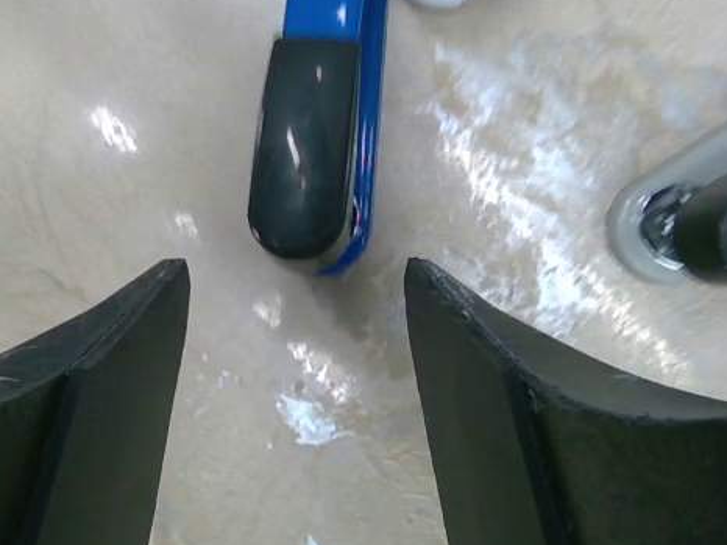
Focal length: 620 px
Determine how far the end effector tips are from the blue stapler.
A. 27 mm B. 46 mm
B. 46 mm
